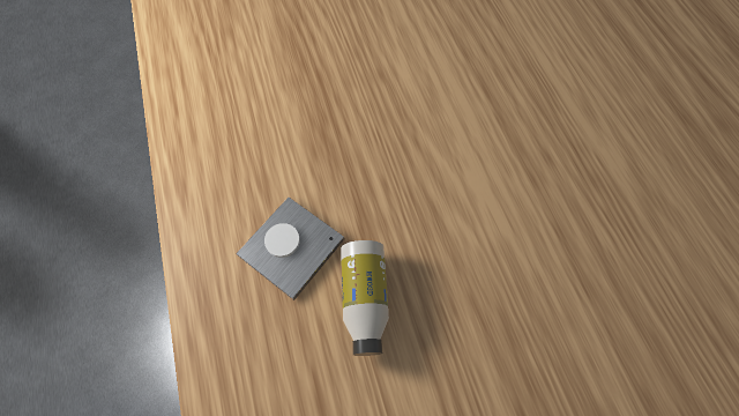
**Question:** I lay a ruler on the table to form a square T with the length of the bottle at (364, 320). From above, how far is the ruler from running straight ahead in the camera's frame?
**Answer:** Approx. 87 deg

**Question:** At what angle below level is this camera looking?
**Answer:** Approx. 66 deg

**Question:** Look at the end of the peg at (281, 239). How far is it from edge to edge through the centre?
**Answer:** Approx. 40 mm

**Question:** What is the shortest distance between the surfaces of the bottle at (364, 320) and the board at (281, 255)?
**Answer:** Approx. 13 mm

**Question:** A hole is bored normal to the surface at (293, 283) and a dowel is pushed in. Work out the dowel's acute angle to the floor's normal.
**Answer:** Approx. 1 deg

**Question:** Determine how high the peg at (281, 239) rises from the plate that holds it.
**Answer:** Approx. 7 mm

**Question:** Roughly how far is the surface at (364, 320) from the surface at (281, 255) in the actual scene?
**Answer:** Approx. 125 mm

